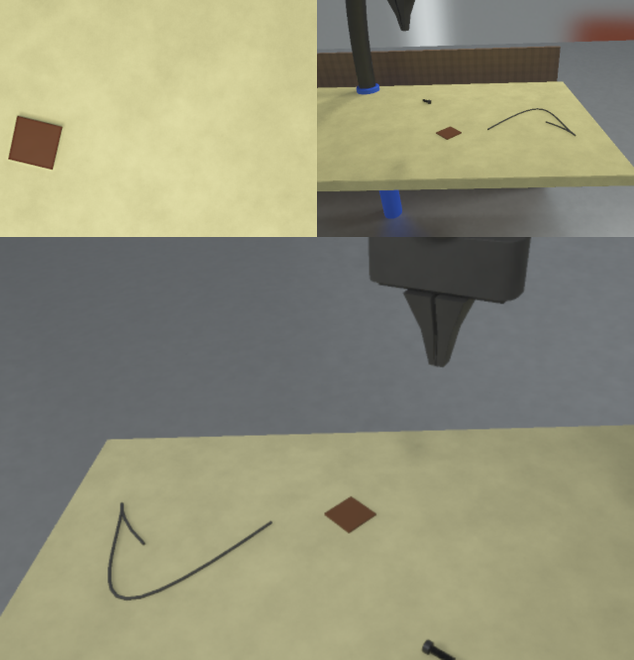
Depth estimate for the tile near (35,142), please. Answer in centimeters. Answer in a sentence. It's roughly 41.4 centimetres from the lens.
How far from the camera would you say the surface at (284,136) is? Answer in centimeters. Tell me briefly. Roughly 43.9 centimetres.
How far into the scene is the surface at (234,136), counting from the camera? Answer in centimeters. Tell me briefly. 43.5 centimetres.
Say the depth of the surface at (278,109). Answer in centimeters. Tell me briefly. 43.3 centimetres, roughly.
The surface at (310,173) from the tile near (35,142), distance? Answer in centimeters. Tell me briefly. Estimated: 33.4 centimetres.
